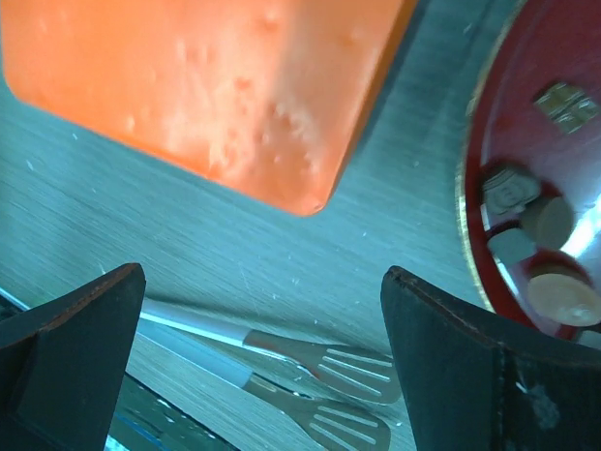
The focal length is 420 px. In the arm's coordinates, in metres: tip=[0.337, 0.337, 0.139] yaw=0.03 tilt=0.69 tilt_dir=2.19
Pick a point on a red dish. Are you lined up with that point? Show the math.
Red dish: pixel (595, 39)
Going straight down, the gripper lands at: (347, 196)
Gap right in the image ~ 0.108 m
Gap up in the image ~ 0.085 m
Image right, in the arm's axes = (cos(yaw), sin(yaw)) = (cos(0.03), sin(0.03)) = (1.000, 0.030)
Image up, in the arm's axes = (-sin(yaw), cos(yaw)) = (-0.030, 1.000)
Move = gap right * image right + gap up * image up = 0.108 * (1.000, 0.030) + 0.085 * (-0.030, 1.000) = (0.105, 0.088) m
New position = tip + move = (0.337, 0.337) + (0.105, 0.088) = (0.442, 0.425) m
Distance to move = sqrt(0.105**2 + 0.088**2) = 0.137 m
Lined up (within 0.02 m)? 0.137 >= 0.02, so no
